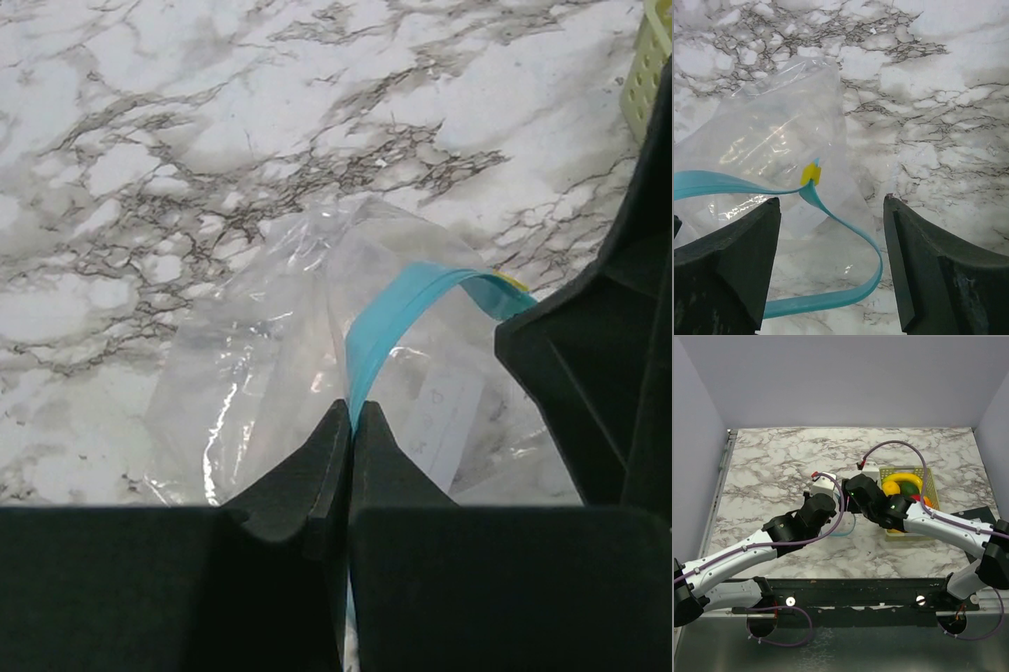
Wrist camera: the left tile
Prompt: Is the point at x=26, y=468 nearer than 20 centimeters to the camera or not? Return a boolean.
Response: False

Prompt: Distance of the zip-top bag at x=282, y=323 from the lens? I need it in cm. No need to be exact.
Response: 38

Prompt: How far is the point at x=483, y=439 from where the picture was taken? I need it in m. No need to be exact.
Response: 0.33

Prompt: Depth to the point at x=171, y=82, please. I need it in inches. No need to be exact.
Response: 18

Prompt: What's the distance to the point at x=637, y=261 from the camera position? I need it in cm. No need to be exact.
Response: 10

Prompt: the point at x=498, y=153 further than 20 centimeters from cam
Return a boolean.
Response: True

